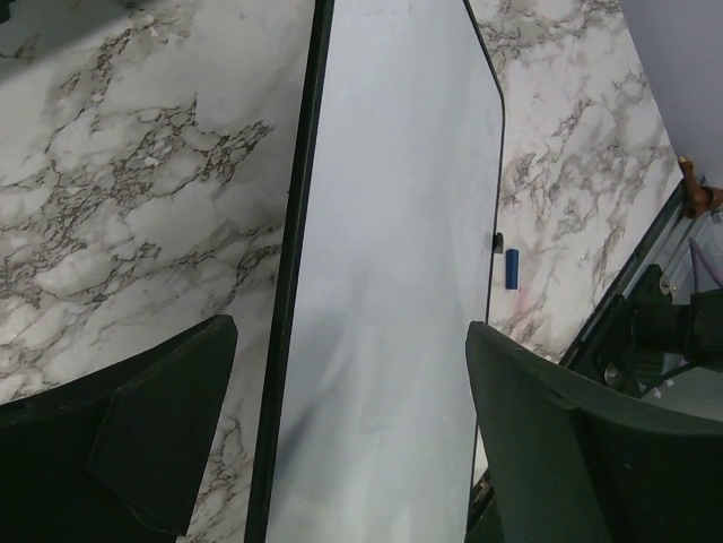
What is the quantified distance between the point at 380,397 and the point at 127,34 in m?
0.28

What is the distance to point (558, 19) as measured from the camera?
1.731ft

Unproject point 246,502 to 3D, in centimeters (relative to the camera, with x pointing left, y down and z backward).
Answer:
(8.4, 16.1, -31.4)

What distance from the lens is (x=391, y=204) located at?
0.692 ft

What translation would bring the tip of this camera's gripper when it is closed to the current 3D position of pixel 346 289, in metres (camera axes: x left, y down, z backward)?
(0.001, -0.014, -0.030)

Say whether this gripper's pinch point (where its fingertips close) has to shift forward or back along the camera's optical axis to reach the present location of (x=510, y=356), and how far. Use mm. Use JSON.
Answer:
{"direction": "back", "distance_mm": 41}

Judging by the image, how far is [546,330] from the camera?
49.6 centimetres

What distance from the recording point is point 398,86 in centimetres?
21.0

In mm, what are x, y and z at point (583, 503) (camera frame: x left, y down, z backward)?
(-35, 36, -69)

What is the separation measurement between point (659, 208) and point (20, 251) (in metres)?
0.75

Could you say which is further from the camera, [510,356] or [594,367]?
[594,367]

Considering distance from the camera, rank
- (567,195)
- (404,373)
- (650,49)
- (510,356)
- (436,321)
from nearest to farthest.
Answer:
1. (510,356)
2. (404,373)
3. (436,321)
4. (567,195)
5. (650,49)

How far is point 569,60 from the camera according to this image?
21.11 inches

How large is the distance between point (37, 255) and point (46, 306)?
0.03 metres

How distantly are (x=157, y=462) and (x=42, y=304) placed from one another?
0.21 meters

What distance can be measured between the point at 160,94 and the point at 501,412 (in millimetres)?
294

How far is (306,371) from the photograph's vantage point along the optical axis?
157 mm

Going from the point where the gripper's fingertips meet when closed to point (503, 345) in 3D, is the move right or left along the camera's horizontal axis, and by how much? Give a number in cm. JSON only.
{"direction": "right", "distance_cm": 4.3}

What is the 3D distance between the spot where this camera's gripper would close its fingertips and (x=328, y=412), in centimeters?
4.0

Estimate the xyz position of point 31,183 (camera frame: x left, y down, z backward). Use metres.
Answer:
(0.194, -0.054, -0.254)

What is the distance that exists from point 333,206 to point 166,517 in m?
0.11

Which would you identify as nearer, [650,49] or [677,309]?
[677,309]

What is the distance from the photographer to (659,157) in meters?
0.65

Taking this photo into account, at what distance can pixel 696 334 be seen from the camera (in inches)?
19.32

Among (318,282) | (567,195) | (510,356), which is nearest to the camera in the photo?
(510,356)

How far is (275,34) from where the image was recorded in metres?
0.34

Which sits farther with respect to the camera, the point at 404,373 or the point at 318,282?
the point at 404,373
